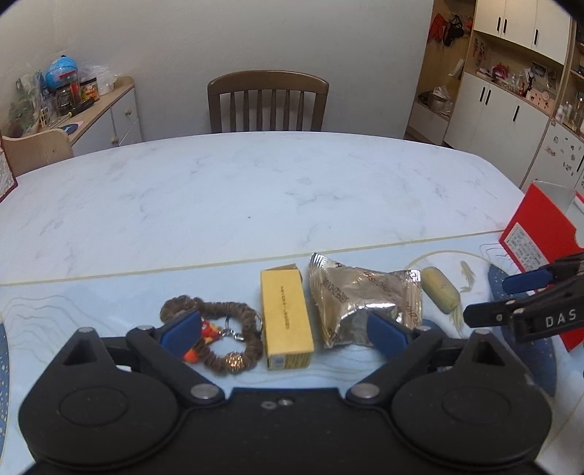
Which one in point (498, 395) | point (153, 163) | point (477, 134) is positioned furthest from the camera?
point (477, 134)

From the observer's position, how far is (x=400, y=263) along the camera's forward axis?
270mm

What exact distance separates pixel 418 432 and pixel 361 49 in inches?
50.49

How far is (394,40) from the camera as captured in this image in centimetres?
88.6

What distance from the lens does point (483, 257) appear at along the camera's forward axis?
28.9 cm

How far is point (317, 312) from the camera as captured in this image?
0.735ft

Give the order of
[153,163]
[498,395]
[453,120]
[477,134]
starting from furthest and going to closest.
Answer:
1. [453,120]
2. [477,134]
3. [153,163]
4. [498,395]

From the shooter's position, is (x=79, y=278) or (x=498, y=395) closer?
(x=498, y=395)

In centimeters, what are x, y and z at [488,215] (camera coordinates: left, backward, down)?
(-33.8, -36.2, -5.6)

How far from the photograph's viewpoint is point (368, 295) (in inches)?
7.32

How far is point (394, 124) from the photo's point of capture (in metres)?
1.23

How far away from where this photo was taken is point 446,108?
6.987 ft

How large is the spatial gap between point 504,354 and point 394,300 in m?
0.12

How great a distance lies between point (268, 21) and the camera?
766mm

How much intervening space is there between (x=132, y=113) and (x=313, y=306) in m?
1.01

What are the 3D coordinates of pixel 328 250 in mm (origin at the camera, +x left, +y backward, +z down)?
(-42, -276, 1)

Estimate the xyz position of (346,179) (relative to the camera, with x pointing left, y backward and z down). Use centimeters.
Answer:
(-8.6, -37.7, -10.0)

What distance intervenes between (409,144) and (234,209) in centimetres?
42.2

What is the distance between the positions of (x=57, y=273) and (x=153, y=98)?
947mm

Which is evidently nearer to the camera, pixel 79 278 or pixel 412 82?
pixel 79 278

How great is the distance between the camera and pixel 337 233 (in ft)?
0.96

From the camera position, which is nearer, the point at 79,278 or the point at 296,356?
the point at 296,356

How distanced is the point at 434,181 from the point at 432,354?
16.40 inches
